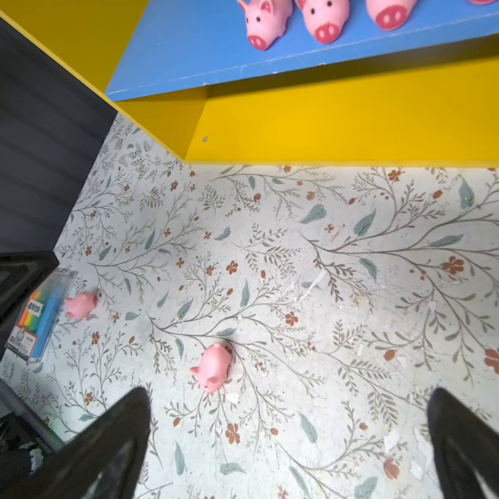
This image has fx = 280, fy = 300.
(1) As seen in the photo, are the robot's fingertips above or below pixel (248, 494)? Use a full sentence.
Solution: The robot's fingertips appear above pixel (248, 494) in the photo.
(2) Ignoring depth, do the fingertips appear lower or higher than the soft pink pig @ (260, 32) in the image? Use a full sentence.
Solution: In the image, the fingertips appear lower than the soft pink pig @ (260, 32).
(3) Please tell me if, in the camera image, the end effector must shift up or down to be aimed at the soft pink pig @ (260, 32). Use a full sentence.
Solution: Going by the hand-eye camera, the hand must shift toward the soft pink pig @ (260, 32) up.
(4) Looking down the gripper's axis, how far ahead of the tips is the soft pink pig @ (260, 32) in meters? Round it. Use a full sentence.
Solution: The axial distance from the jaws to the soft pink pig @ (260, 32) is 0.20 m.
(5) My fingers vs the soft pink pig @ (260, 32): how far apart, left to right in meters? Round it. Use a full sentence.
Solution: The side-to-side move that centers the gripper on the soft pink pig @ (260, 32) is 0.02 m to the left.
